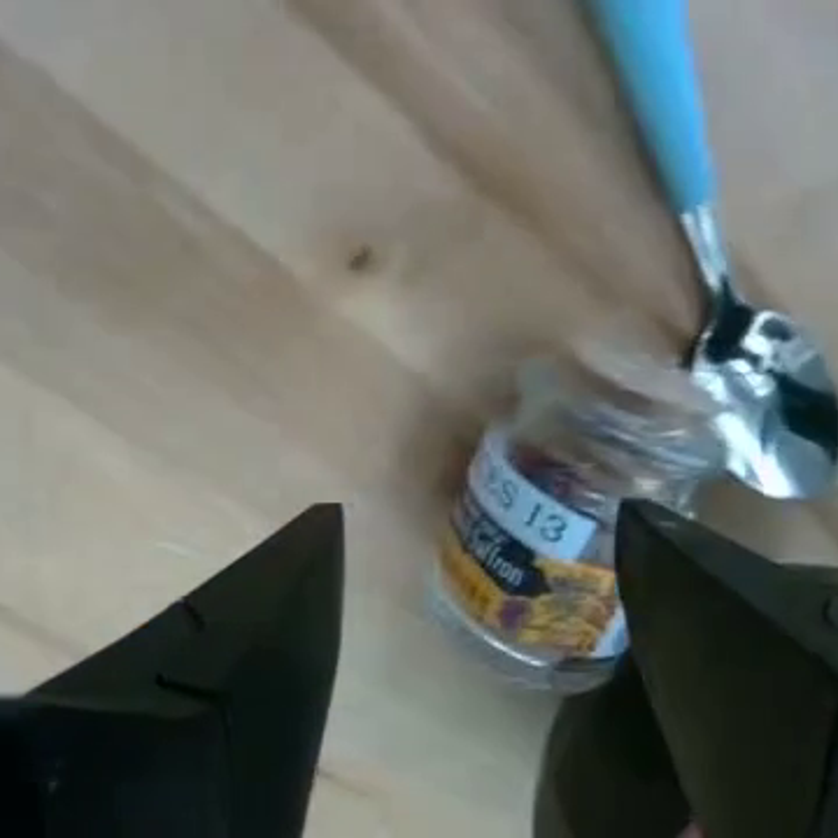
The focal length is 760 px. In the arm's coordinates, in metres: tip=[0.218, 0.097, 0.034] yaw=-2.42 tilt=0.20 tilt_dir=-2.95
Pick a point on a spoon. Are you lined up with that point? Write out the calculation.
Spoon: pixel (757, 357)
Where the gripper would land: (432, 395)
Error right in the image ≈ 0.068 m
Error up in the image ≈ 0.007 m
Image right, in the arm's axes = (cos(yaw), sin(yaw)) = (cos(-2.42), sin(-2.42)) = (-0.751, -0.661)
Image up, in the arm's axes = (-sin(yaw), cos(yaw)) = (0.661, -0.751)
Move = error right × image right + error up × image up = 0.068 × (-0.751, -0.661) + 0.007 × (0.661, -0.751) = (-0.046, -0.050) m
Goal = tip + move = (0.218, 0.097) + (-0.046, -0.050) = (0.172, 0.047) m
Distance to move = √((-0.046)² + (-0.050)²) = 0.068 m
Lined up (within 0.02 m)? 0.068 ≥ 0.02, so no
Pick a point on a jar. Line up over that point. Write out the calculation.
Jar: pixel (606, 438)
Where the gripper would land: (432, 395)
Error right in the image ≈ 0.026 m
Error up in the image ≈ 0.002 m
Image right, in the arm's axes = (cos(yaw), sin(yaw)) = (cos(-2.42), sin(-2.42)) = (-0.751, -0.661)
Image up, in the arm's axes = (-sin(yaw), cos(yaw)) = (0.661, -0.751)
Move = error right × image right + error up × image up = 0.026 × (-0.751, -0.661) + 0.002 × (0.661, -0.751) = (-0.018, -0.019) m
Goal = tip + move = (0.218, 0.097) + (-0.018, -0.019) = (0.200, 0.078) m
Distance to move = √((-0.018)² + (-0.019)²) = 0.026 m
Lined up before the move (within 0.02 m)? 0.026 ≥ 0.02, so no
